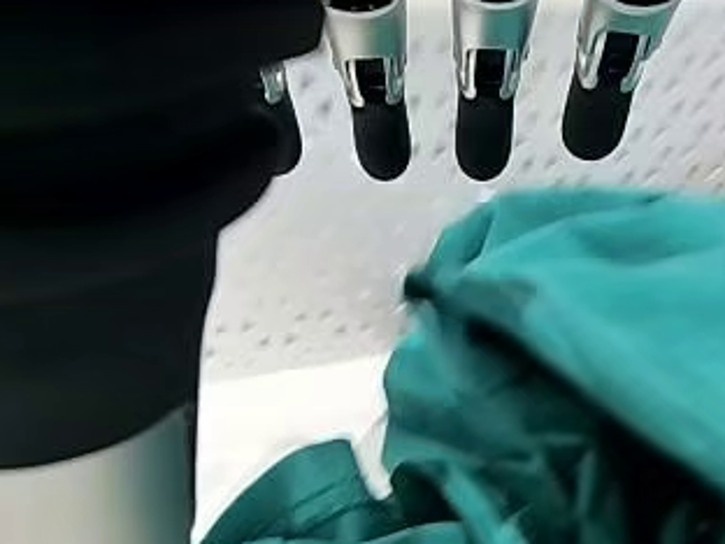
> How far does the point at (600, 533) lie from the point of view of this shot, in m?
0.157 meters
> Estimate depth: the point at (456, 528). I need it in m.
0.161 meters
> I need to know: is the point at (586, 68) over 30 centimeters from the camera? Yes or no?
no
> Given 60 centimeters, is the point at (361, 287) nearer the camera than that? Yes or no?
yes
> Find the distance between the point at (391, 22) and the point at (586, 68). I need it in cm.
4.3 centimeters
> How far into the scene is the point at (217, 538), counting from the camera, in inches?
6.3 inches
